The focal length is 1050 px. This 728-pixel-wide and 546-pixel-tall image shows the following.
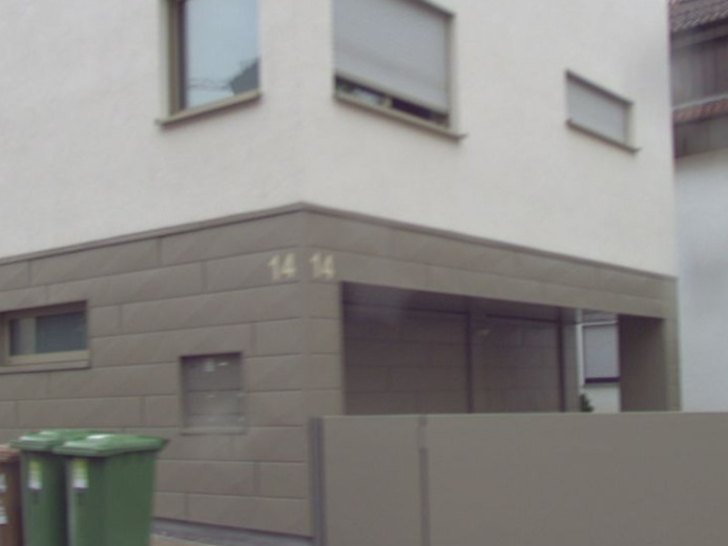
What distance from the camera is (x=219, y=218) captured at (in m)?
9.48

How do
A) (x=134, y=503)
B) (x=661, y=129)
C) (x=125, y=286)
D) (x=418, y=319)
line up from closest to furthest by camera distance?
(x=134, y=503)
(x=125, y=286)
(x=418, y=319)
(x=661, y=129)

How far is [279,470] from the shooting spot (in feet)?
29.1

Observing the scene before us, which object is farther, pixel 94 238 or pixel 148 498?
pixel 94 238

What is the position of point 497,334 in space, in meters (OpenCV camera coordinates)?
(1.85, 0.84, 14.64)

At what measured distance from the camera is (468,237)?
10938 millimetres

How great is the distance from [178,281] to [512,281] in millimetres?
3857

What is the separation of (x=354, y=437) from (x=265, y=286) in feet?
5.16

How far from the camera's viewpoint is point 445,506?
7836 mm

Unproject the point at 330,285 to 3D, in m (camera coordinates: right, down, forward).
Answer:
(-0.30, 0.11, 9.10)

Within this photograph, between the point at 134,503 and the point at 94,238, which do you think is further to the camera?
the point at 94,238

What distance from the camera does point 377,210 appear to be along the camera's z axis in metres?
9.74

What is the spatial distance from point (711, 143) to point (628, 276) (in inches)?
348

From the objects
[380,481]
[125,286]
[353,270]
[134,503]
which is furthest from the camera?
[125,286]

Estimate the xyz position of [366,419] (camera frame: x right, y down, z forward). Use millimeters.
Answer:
(9, 1145, 8366)

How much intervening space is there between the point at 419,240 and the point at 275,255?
70.6 inches

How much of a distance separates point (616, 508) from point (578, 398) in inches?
373

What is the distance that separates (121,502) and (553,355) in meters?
9.69

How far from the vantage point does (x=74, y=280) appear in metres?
10.7

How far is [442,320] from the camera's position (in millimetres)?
13507

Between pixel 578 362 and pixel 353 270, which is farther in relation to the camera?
pixel 578 362

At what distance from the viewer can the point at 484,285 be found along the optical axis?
11.2 m

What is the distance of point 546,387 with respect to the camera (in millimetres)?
15688
